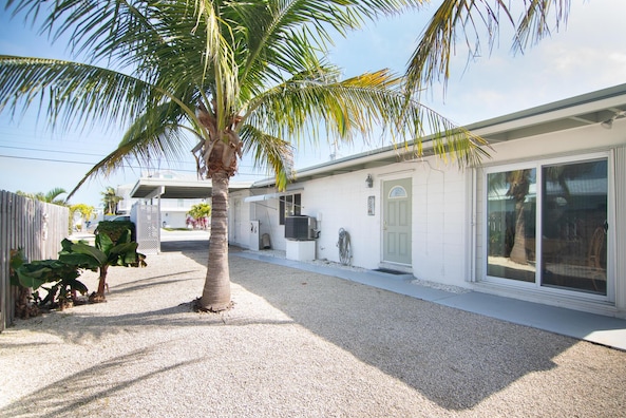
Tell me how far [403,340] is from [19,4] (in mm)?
5375

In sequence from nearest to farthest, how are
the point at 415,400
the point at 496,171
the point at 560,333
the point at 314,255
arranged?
the point at 415,400 < the point at 560,333 < the point at 496,171 < the point at 314,255

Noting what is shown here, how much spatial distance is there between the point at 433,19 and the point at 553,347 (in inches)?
149

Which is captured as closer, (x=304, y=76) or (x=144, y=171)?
(x=304, y=76)

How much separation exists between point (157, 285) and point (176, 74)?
5.13 m

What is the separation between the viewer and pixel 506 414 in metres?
2.51

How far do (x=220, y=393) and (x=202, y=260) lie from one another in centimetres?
963

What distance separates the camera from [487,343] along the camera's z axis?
154 inches

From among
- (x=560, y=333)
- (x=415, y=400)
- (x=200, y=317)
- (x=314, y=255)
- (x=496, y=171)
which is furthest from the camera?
(x=314, y=255)

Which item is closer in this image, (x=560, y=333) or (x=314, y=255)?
(x=560, y=333)

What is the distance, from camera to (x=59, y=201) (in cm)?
1786

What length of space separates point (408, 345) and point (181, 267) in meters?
8.24

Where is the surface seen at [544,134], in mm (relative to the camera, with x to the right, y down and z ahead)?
(3952, -1269, 5570)

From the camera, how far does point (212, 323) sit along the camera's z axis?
189 inches

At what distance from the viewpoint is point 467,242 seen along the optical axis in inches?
262

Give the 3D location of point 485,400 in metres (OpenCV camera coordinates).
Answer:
(1.45, 1.61, 2.71)

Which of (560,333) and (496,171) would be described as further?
(496,171)

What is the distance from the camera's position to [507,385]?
2941mm

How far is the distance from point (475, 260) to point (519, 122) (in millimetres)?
2846

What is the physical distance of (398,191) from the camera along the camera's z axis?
8.72 meters

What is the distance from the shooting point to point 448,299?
19.5ft

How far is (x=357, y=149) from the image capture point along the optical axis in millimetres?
5112

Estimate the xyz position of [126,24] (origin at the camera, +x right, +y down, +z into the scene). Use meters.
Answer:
(-2.24, -2.21, 4.07)
